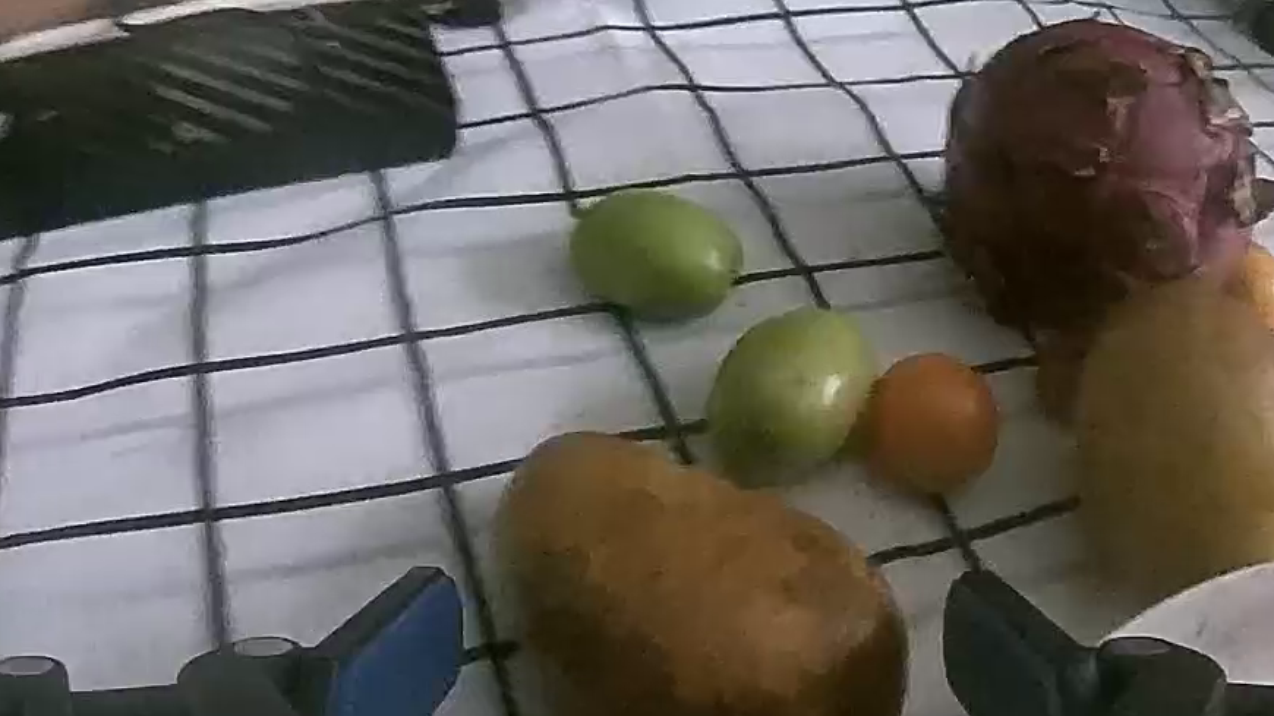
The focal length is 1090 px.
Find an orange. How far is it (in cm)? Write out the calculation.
Pixel: (929, 426)
Endpoints: (909, 491), (954, 358)
Size in the image = √((954 - 909)² + (491 - 358)²) = 140 px
True size ≈ 2.7 cm
Distance = focal length × true size / size in the image = 1090 × 2.7 / 140 = 21.0 cm
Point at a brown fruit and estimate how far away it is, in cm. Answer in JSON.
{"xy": [709, 631], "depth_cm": 14.7}
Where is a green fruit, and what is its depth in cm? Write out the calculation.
Pixel: (790, 387)
Endpoints: (710, 426), (873, 365)
Size in the image = √((873 - 710)² + (426 - 365)²) = 174 px
True size ≈ 3.4 cm
Distance = focal length × true size / size in the image = 1090 × 3.4 / 174 = 21.3 cm
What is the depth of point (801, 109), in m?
0.307
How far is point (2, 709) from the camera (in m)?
0.078
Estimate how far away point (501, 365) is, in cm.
22.4
